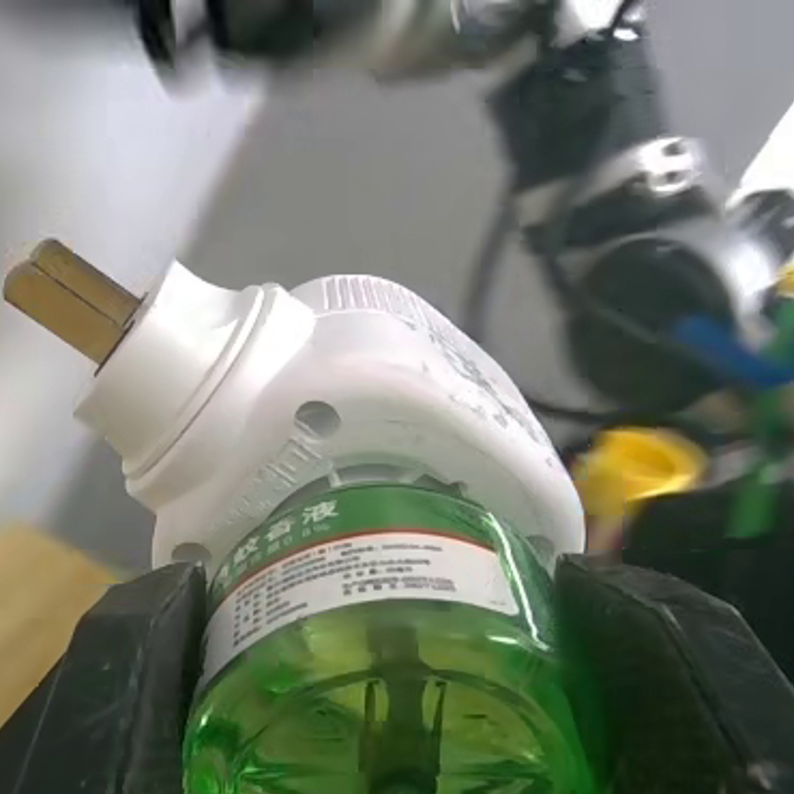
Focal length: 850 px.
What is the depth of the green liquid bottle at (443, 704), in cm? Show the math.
True size ~ 3.7 cm
Edge pixels: (196, 704), (595, 704)
Apparent size = 595 - 196 = 399 px
Depth = focal length * true size / apparent size = 850 * 3.7 / 399 = 7.9 cm
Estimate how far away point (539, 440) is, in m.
0.108
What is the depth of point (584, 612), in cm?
8.6
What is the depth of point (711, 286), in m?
0.277
